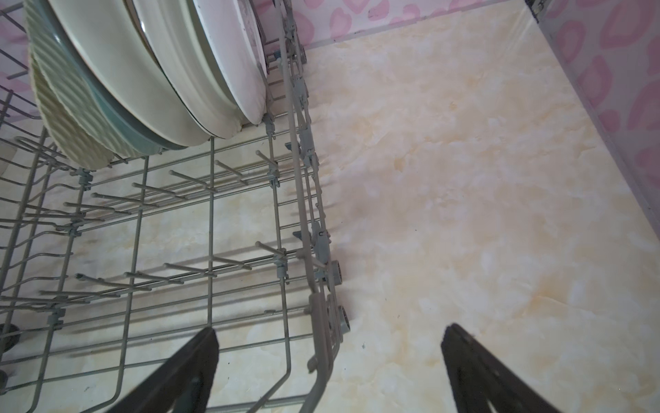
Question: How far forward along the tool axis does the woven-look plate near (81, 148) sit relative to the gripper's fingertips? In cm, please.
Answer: 20.6 cm

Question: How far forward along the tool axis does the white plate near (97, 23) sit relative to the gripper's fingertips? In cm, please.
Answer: 15.8 cm

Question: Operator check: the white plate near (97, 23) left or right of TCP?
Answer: Left

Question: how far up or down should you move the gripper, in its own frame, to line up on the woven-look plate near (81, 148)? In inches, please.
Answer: Up: 1.0 in

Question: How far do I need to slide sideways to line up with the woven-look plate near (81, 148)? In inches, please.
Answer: Left: 11.0 in

